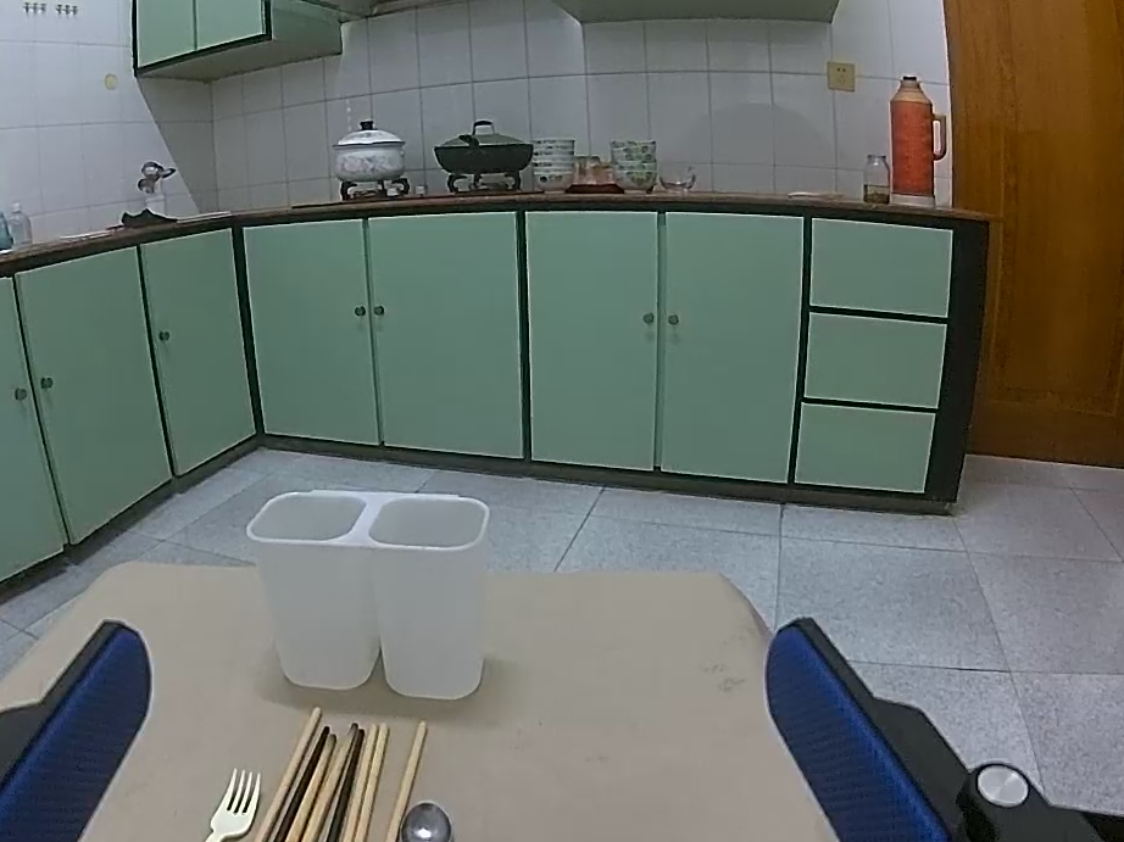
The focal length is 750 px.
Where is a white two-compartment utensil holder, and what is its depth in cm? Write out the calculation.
Location: (365, 573)
Edge pixels: (264, 588), (481, 598)
Span in the image = sqrt((481 - 264)^2 + (598 - 588)^2) = 217 px
Physical span ≈ 14.2 cm
Depth = focal length * physical span / span in the image = 750 * 14.2 / 217 = 49.1 cm
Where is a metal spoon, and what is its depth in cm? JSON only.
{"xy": [426, 831], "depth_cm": 36.7}
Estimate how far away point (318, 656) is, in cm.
48.6
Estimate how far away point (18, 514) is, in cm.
153.6
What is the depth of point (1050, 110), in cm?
160.4
